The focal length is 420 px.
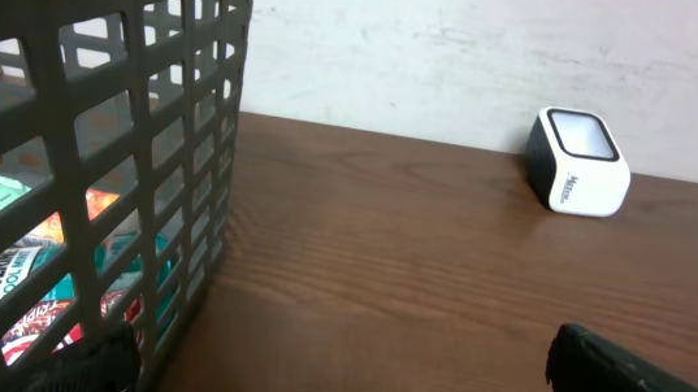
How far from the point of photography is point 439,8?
52.2 cm

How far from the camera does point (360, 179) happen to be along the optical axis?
482 millimetres

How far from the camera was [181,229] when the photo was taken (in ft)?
0.73

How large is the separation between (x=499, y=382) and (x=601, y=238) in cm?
24.6

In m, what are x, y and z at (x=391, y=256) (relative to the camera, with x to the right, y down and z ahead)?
(0.038, 0.054, 0.378)

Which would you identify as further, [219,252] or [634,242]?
[634,242]

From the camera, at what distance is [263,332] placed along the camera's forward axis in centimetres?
29.0

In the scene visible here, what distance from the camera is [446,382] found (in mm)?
277

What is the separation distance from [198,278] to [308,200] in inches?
6.54

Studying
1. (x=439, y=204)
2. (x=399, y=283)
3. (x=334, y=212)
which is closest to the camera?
(x=399, y=283)

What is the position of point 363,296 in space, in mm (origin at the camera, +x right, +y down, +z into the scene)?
(11, 79, 332)

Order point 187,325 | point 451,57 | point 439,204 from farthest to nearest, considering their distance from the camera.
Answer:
point 451,57 → point 439,204 → point 187,325

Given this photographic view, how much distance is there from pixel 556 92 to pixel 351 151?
0.28 m

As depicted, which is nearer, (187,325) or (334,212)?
(187,325)

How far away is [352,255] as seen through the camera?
0.37 m

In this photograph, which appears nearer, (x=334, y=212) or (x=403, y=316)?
(x=403, y=316)

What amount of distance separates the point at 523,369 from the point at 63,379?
0.971 feet

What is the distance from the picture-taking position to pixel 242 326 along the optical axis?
0.29 meters

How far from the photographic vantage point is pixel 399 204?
0.45m

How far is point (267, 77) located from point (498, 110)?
321mm

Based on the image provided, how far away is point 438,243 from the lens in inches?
15.85

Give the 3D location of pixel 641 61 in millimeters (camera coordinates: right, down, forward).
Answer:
(368, -169, 534)

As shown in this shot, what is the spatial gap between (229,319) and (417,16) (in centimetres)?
42.6
